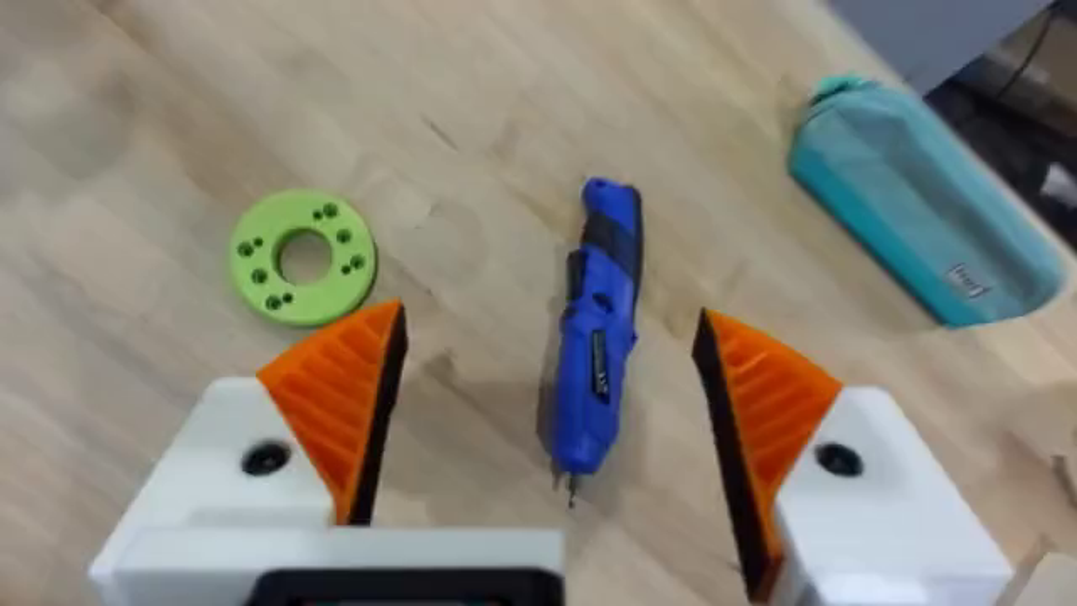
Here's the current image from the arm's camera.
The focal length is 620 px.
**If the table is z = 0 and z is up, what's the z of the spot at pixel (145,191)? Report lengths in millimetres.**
0 mm.

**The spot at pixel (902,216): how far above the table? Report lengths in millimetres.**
57 mm.

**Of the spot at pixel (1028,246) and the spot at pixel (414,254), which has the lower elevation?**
The spot at pixel (414,254).

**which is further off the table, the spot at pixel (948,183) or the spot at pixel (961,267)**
The spot at pixel (948,183).

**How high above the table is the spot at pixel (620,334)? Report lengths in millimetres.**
38 mm.

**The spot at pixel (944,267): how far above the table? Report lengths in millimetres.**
49 mm.

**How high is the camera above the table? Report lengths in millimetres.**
405 mm.

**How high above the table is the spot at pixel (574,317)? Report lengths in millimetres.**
34 mm.

